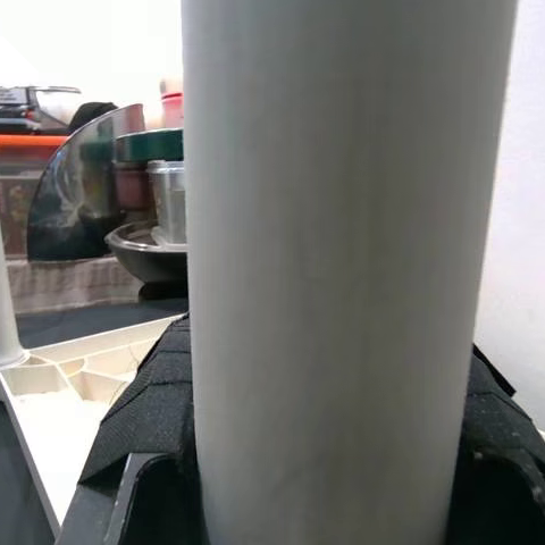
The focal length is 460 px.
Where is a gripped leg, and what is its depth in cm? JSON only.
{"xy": [348, 262], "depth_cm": 5.5}
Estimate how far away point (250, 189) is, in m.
0.056
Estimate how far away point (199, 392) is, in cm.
6.3
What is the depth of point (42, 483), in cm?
34.0
